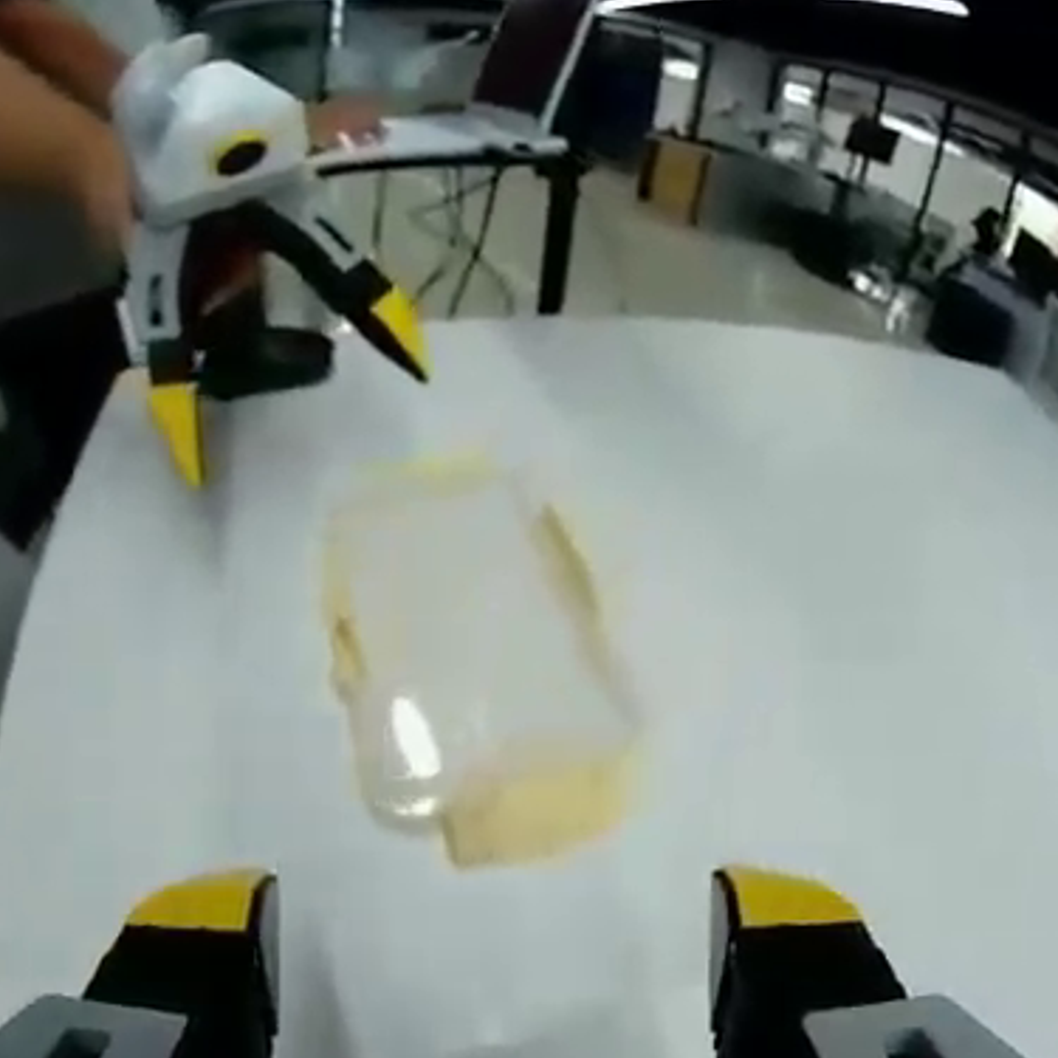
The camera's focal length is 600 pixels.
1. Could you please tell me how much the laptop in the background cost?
Sorry, the photo can't show its price.
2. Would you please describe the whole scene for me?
A clear object with yellowish patches around its edges rests on a white surface, with black and yellow gripper fingers at the bottom of the view. Another yellow-tipped gripper is at the upper left, beside a person's arm. Behind it are a laptop on a stand and a large indoor room with windows.
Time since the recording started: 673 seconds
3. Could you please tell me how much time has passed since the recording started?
It has been 673 seconds since the recording started.
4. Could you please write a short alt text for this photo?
A clear, shiny object with yellowish edges lies on a white surface near two yellow-tipped grippers.
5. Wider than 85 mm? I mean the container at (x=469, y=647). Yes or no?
yes
